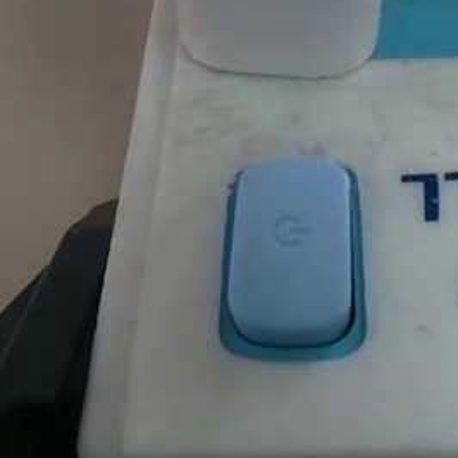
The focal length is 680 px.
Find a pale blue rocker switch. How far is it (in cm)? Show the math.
Position in the image: (295, 260)
Edge pixels: (292, 159), (292, 360)
Span in the image = 360 - 159 = 201 px
Physical span ≈ 2.0 cm
Distance = focal length × physical span / span in the image = 680 × 2.0 / 201 = 6.8 cm
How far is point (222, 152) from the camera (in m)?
0.07
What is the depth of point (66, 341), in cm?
6.7
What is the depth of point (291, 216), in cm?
6.6
